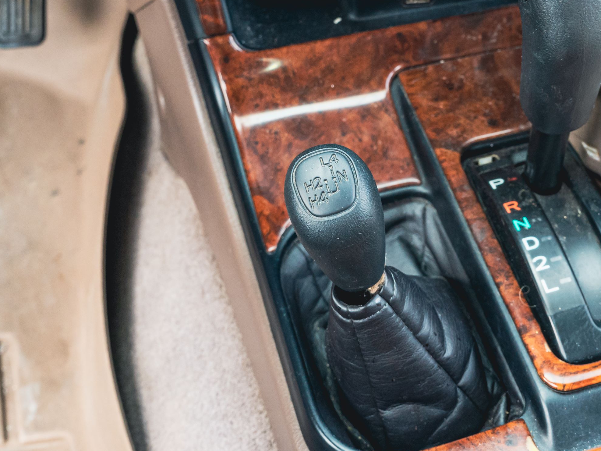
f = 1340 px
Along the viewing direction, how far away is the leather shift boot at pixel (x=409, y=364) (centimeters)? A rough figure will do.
Roughly 61 centimeters.

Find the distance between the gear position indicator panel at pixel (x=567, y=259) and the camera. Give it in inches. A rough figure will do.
Depth: 27 inches.

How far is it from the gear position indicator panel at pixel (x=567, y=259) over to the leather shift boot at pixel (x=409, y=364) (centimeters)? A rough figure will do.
I'd say 12 centimeters.

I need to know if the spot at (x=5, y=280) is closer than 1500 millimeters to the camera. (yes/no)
Yes

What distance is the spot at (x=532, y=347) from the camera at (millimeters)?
The camera is 663 millimeters from the spot at (x=532, y=347).

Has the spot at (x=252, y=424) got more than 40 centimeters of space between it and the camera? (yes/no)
Yes

